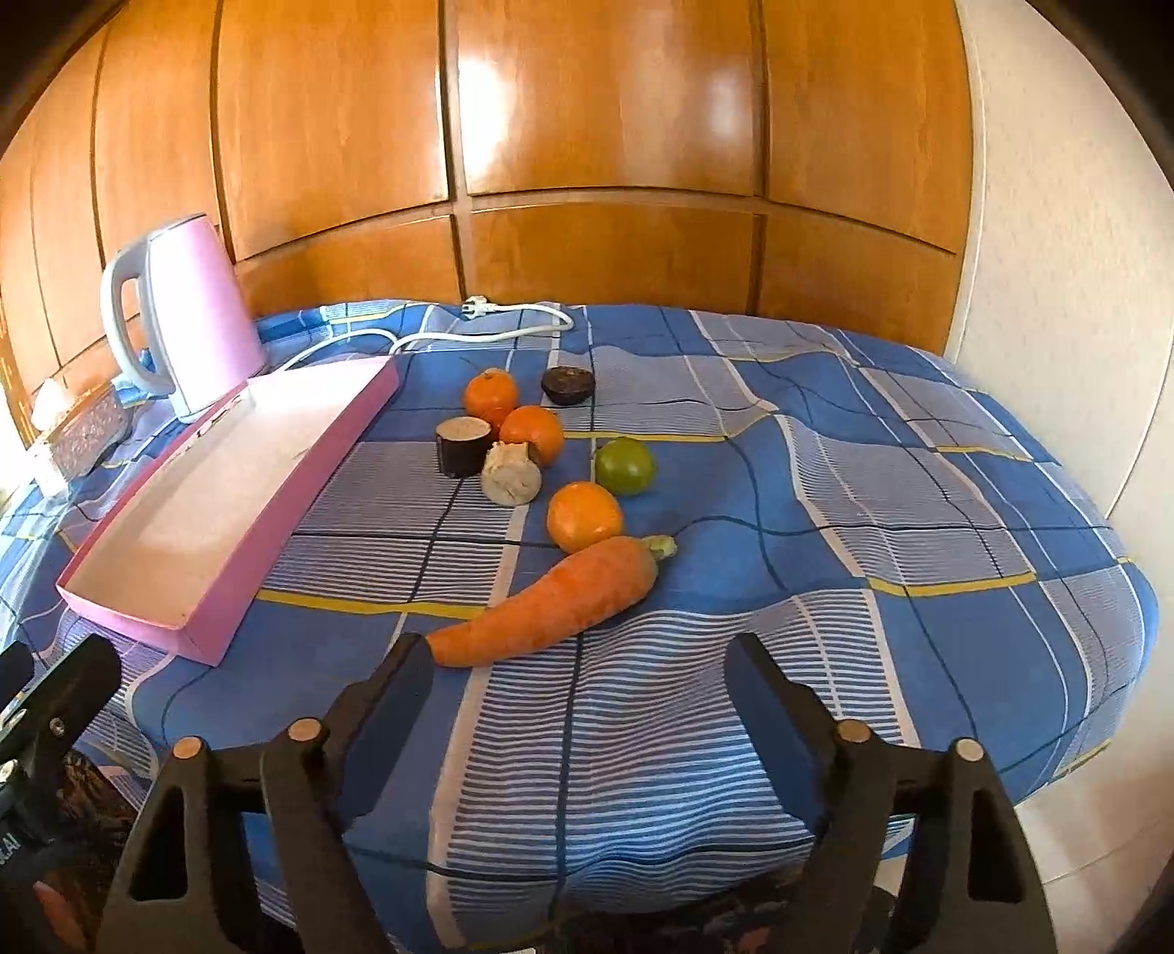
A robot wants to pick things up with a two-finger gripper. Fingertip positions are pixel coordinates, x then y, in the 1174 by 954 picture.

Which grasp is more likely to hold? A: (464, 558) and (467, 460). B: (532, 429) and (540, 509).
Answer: B

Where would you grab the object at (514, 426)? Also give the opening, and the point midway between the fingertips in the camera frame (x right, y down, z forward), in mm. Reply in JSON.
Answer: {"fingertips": [[451, 490], [589, 445]], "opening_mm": 89, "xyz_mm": [-31, -26, 262]}

